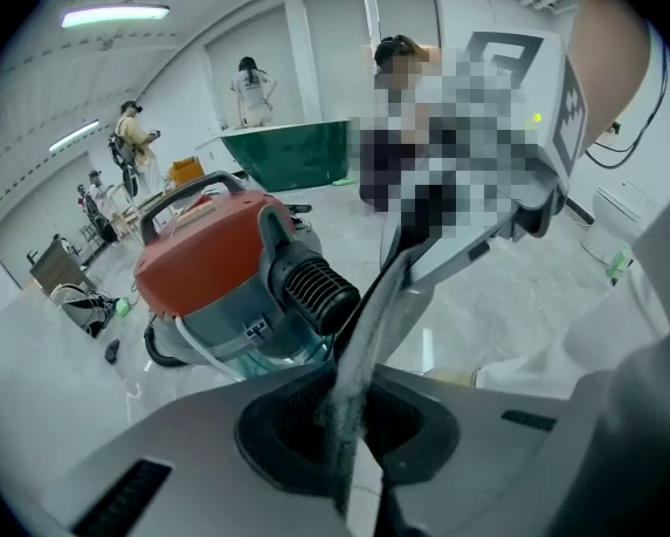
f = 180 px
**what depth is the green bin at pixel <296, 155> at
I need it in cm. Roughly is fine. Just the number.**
132

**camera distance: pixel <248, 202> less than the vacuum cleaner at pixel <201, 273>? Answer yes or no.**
no

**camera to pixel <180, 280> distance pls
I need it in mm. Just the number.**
127

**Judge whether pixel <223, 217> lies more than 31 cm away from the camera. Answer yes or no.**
no

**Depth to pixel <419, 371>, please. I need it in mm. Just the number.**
398

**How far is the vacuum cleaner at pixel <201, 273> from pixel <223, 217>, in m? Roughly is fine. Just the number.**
0.05

